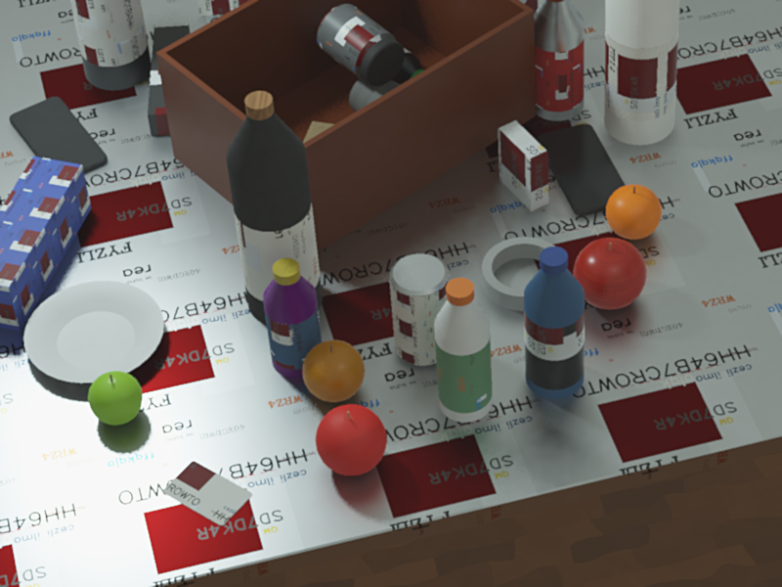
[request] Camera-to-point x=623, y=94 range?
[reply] about 9.1 ft
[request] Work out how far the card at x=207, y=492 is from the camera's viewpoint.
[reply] about 8.1 ft
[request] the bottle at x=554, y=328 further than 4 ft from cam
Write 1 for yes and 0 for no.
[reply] 1
